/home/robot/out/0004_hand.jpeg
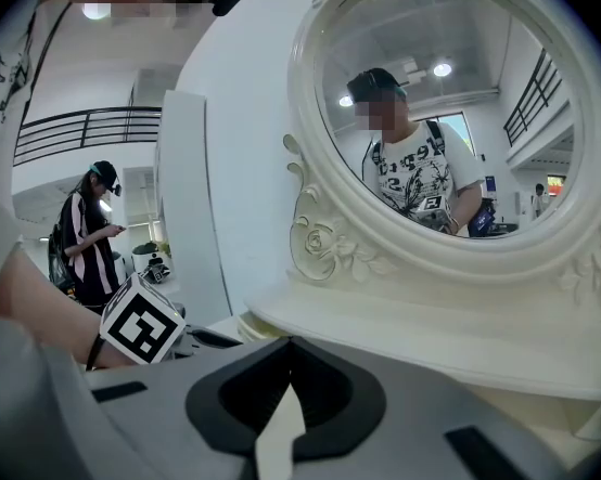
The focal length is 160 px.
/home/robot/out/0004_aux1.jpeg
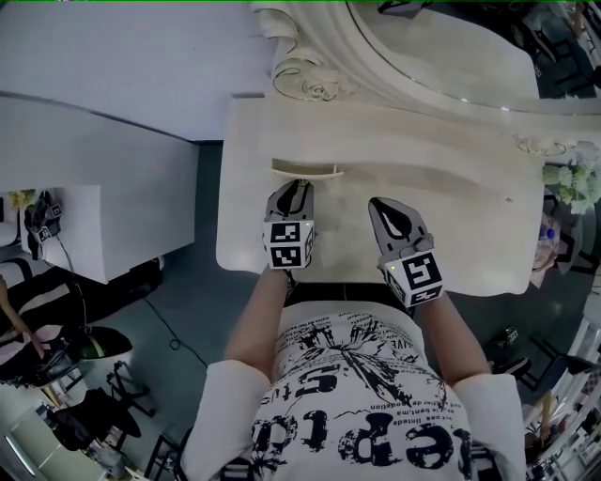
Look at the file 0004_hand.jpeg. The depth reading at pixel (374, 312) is 22.7 cm.
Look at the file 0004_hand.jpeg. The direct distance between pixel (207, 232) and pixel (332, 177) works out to 81.4 cm.
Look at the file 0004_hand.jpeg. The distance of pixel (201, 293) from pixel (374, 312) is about 90.1 cm.
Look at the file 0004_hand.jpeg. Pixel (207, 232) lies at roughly 83.9 cm from the camera.
